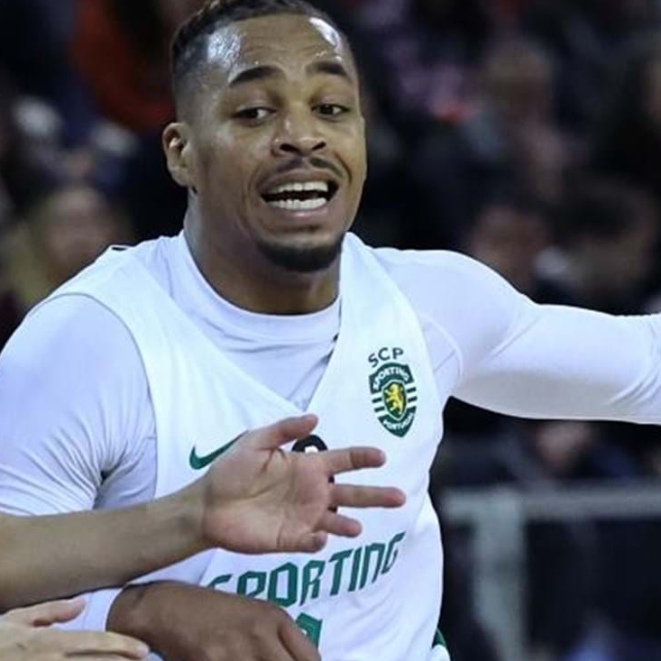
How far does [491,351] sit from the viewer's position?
30.5ft

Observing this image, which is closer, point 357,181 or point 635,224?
point 357,181

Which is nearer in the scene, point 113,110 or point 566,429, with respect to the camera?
point 566,429

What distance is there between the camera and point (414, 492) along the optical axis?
351 inches

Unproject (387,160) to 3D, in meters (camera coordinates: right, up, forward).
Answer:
(0.20, 0.61, 18.57)

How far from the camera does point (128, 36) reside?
1934 cm

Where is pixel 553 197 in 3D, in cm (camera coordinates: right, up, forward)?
(82, 49, 1900)

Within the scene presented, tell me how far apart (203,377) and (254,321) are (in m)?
0.24

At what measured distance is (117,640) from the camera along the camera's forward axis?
7.37 m

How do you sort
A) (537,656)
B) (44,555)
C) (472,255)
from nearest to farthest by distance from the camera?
1. (44,555)
2. (537,656)
3. (472,255)

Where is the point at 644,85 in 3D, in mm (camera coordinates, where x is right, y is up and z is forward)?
(1193, 933, 19604)

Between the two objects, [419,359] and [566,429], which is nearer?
[419,359]

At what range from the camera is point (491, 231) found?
17389 mm

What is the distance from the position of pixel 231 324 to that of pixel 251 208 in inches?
8.9

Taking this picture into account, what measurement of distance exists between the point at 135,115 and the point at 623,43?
211 centimetres

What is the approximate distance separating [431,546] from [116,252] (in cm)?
81

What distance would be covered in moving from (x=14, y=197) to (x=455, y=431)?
2.48m

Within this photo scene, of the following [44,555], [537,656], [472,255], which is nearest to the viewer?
[44,555]

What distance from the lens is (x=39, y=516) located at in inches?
331

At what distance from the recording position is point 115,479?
875 centimetres

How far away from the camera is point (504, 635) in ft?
47.7

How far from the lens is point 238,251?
29.6ft

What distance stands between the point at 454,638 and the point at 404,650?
4552 millimetres
